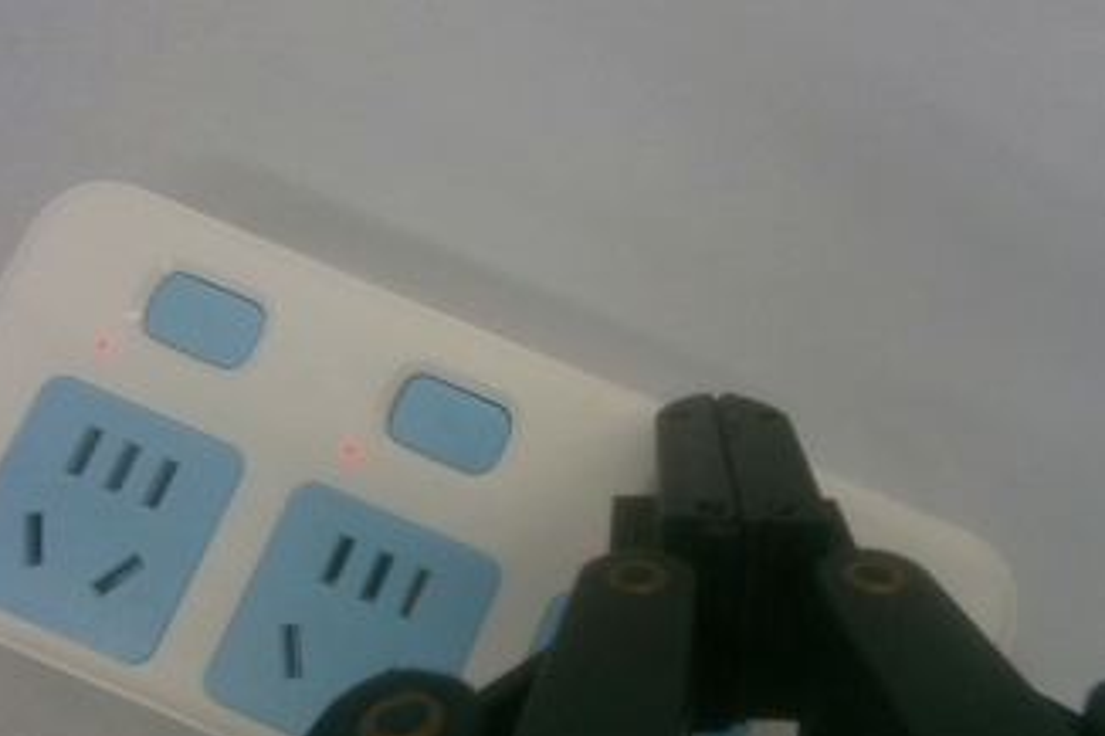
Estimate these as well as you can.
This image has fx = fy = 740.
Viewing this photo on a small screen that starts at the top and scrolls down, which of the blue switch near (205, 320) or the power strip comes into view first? The blue switch.
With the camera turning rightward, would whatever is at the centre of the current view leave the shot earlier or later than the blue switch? Later.
